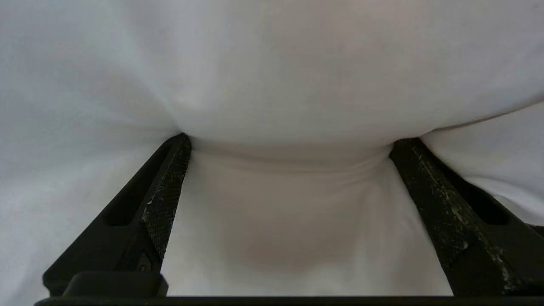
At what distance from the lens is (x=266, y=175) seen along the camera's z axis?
0.12 metres
